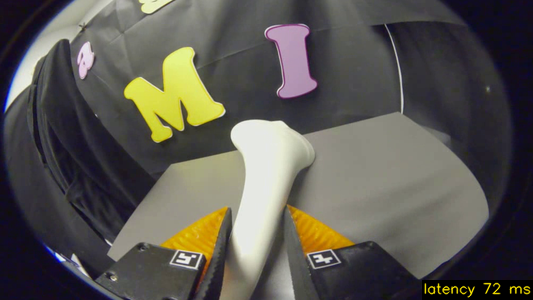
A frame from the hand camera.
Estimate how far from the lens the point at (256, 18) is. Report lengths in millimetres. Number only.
392

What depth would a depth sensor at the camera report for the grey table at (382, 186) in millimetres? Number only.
125

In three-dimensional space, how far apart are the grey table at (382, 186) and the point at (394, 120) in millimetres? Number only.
146

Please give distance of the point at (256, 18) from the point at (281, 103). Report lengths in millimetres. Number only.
369

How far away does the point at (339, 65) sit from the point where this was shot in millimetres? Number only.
487

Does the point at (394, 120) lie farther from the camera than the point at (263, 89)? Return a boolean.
False

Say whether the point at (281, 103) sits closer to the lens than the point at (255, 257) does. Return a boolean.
False

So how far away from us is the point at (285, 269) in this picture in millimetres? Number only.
104

